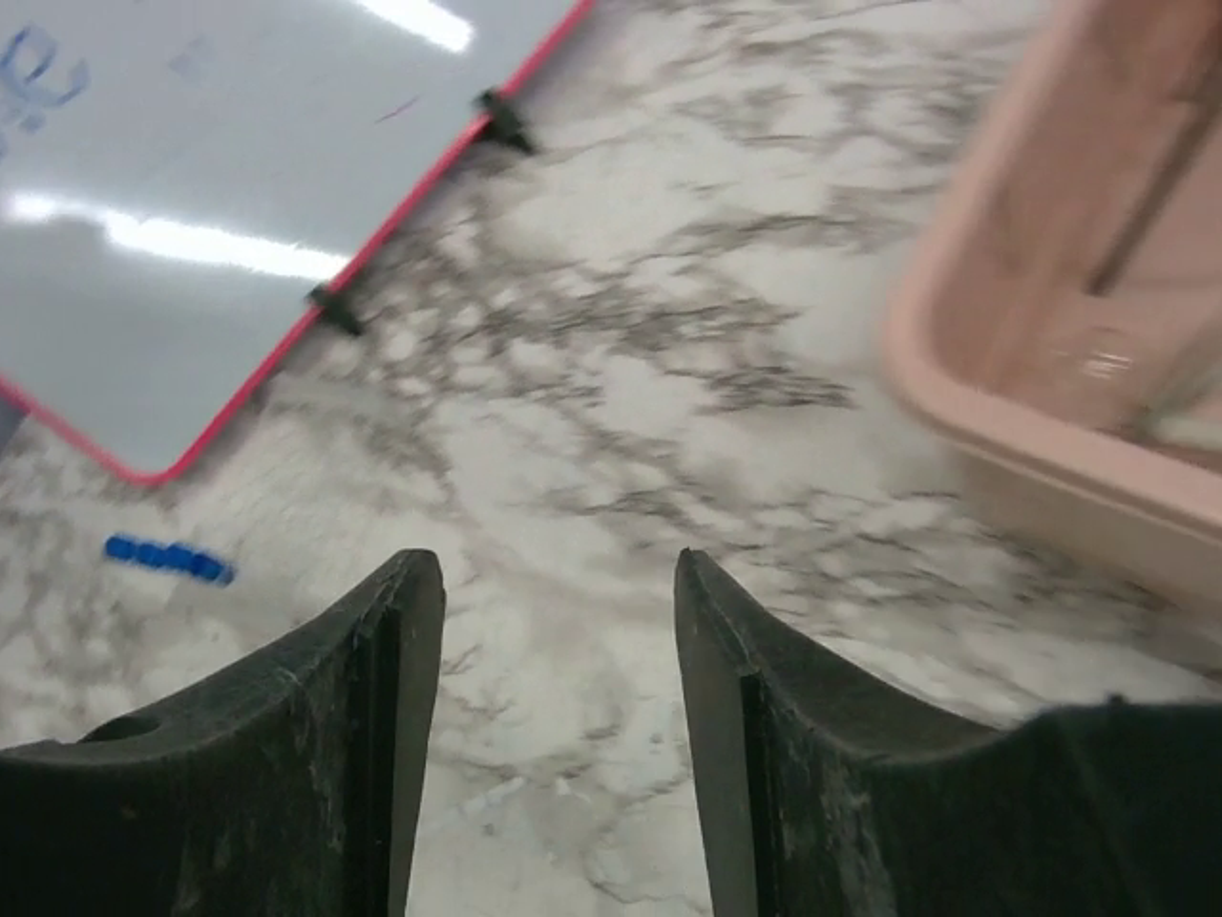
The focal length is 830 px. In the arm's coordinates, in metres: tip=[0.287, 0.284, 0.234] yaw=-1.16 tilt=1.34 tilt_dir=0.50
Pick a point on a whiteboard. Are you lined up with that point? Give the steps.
Whiteboard: pixel (88, 176)
Where the gripper would land if lowered vertically: (773, 732)
Offset right in the image ≈ -0.313 m
Offset up in the image ≈ 0.289 m
Image right, in the arm's axes = (cos(yaw), sin(yaw)) = (cos(-1.16), sin(-1.16)) = (0.399, -0.917)
Image up, in the arm's axes = (-sin(yaw), cos(yaw)) = (0.917, 0.399)
Move = offset right × image right + offset up × image up = -0.313 × (0.399, -0.917) + 0.289 × (0.917, 0.399) = (0.140, 0.402) m
New position = tip + move = (0.287, 0.284) + (0.140, 0.402) = (0.427, 0.686) m
Length of the move = √(0.140² + 0.402²) = 0.426 m
Lined up (within 0.02 m)? 0.426 ≥ 0.02, so no
